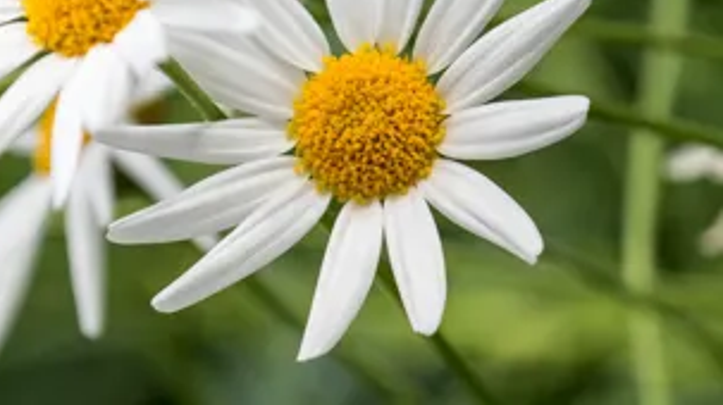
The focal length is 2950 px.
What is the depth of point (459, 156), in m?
0.237
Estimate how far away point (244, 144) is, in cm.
24.0
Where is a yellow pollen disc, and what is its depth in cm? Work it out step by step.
Location: (368, 125)
Edge pixels: (313, 182), (423, 65)
Size in pixels = √((423 − 313)² + (182 − 65)²) = 161 px
True size ≈ 1.3 cm
Depth = focal length × true size ÷ size in pixels = 2950 × 1.3 ÷ 161 = 23.8 cm
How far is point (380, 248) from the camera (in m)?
0.239
